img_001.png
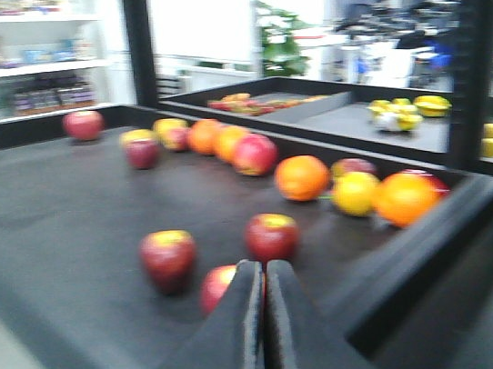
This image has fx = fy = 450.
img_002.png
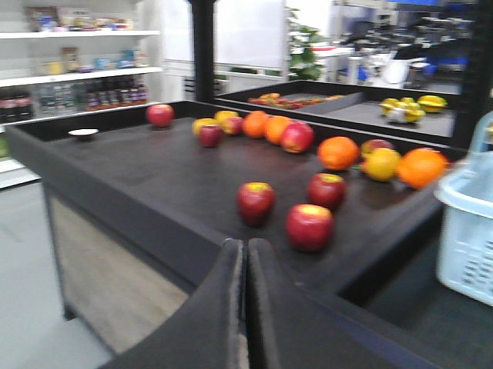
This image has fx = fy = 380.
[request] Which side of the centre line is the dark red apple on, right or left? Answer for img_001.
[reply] left
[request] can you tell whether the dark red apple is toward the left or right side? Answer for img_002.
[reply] right
